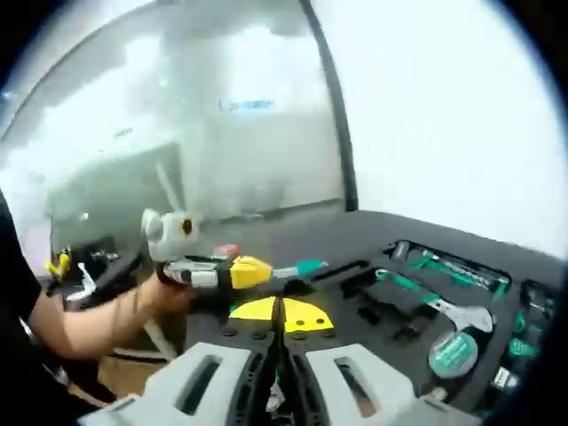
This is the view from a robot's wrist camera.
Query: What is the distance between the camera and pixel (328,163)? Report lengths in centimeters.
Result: 87.6
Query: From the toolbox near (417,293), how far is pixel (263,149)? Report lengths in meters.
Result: 0.754
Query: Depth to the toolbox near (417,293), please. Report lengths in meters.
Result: 0.175
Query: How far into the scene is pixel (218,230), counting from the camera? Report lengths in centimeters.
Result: 78.4
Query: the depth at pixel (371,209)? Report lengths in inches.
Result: 31.3
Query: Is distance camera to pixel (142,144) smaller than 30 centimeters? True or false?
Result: false
